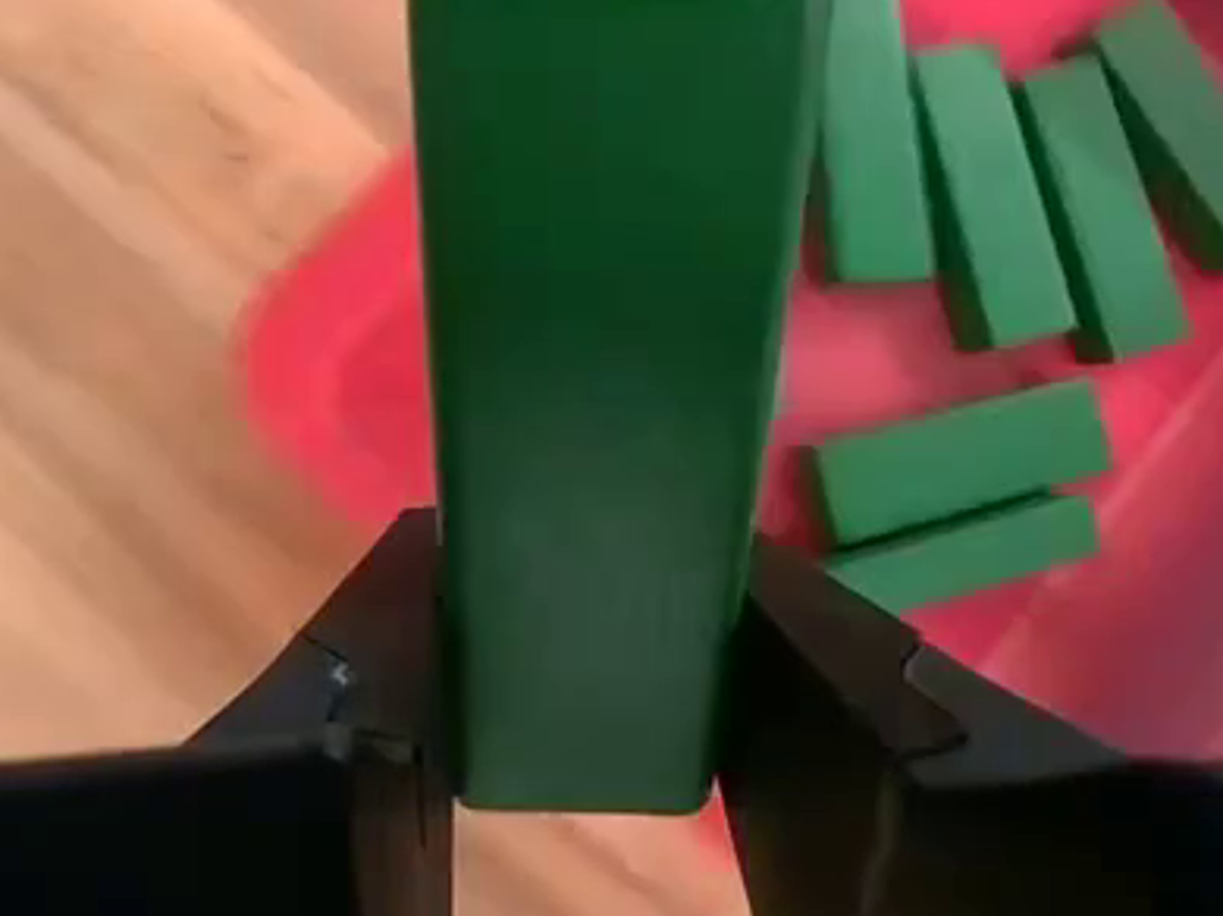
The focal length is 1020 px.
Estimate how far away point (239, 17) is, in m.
0.238
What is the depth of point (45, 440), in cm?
22.1
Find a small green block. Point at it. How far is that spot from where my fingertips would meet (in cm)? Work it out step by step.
Where the fingertips would meet: pixel (618, 558), depth ~ 10.9 cm
Small green block: pixel (995, 246), depth ~ 24.8 cm
Ahead = object depth - fingertip depth = 24.8 - 10.9 = 13.9 cm
Right of the fingertips ~ 10.6 cm
Down from the fingertips ~ -5.2 cm
Straight-line distance = sqrt(ahead**2 + right**2 + down**2) = sqrt(13.9**2 + 10.6**2 + (-5.2)**2) = 18.2 cm
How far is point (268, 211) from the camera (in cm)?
23.5
